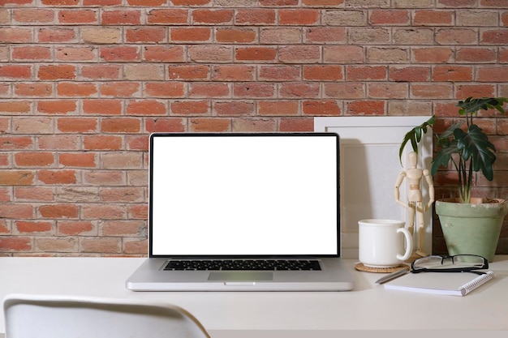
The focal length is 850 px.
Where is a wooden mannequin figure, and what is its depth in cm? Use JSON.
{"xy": [415, 198], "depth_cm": 162.7}
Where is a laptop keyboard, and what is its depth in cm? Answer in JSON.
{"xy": [243, 264], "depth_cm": 153.6}
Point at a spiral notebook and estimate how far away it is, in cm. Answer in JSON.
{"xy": [440, 282], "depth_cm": 142.0}
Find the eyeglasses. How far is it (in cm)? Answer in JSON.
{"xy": [449, 264], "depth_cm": 154.7}
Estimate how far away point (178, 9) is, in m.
1.706
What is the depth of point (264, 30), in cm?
170.5
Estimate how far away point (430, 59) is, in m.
1.701
